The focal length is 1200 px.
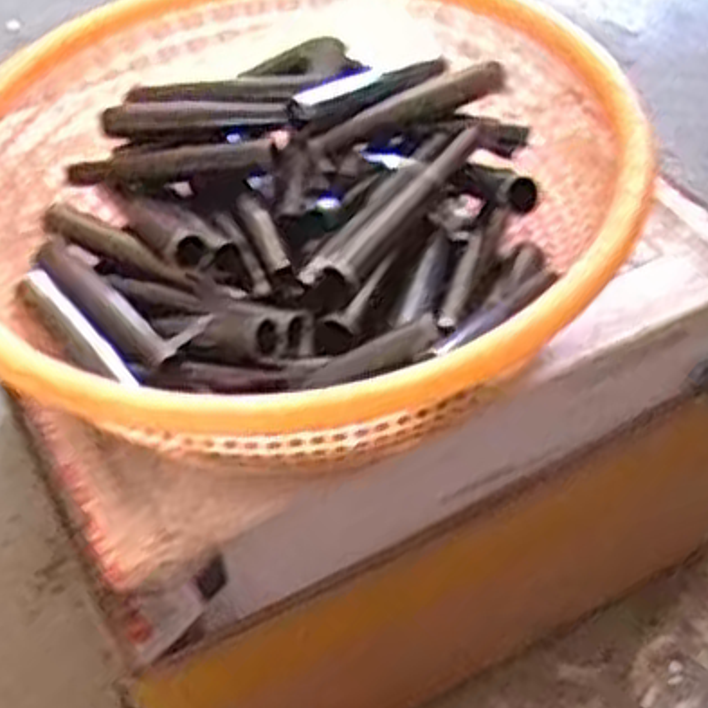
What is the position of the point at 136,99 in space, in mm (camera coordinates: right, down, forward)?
(-144, -168, 783)

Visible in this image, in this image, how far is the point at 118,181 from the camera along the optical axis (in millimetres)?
778

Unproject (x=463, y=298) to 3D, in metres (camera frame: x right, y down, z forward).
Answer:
(0.067, -0.034, 0.727)

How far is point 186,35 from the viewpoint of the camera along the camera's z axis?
81.0 centimetres

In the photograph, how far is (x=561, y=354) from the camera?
72.4cm

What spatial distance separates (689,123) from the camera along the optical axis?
1337 millimetres

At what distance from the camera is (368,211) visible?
2.320 ft

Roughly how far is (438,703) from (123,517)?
0.340 m

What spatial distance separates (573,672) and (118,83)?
1.740ft

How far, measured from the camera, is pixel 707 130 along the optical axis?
1327 millimetres

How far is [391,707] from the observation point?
864mm

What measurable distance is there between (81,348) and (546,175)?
11.91 inches

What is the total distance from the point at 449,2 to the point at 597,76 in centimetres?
12.8

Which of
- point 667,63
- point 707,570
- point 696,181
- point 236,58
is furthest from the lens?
point 667,63

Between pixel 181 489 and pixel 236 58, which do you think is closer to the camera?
pixel 181 489

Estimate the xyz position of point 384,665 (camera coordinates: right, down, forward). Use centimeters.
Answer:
(2.2, 21.8, 85.6)

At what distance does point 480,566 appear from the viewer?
837 mm

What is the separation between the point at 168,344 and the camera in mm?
662

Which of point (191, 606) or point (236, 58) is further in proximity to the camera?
point (236, 58)

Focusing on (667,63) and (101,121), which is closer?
(101,121)

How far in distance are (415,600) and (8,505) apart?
375 millimetres

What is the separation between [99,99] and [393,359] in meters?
0.310

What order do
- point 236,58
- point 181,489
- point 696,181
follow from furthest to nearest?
point 696,181 > point 236,58 > point 181,489
